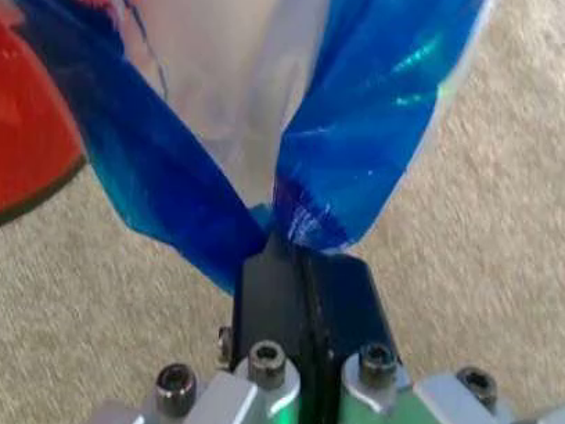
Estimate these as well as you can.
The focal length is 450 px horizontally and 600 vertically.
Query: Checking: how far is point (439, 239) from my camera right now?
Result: around 35.9 cm
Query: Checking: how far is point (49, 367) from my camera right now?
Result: around 28.1 cm
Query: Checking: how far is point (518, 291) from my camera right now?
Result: around 35.2 cm
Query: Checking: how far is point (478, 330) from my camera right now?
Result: around 33.5 cm
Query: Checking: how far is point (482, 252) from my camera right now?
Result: around 36.1 cm
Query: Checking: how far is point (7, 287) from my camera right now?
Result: around 29.8 cm
